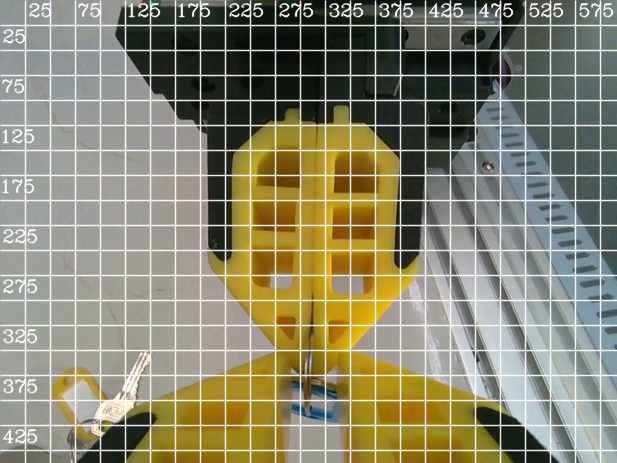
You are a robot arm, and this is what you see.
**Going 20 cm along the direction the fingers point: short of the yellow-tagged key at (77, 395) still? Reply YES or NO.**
NO.

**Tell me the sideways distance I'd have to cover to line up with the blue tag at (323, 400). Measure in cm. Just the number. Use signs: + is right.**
0.2

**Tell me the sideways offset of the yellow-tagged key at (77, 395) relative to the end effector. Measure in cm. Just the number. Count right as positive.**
-14.6

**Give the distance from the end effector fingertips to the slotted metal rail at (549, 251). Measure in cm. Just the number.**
25.8

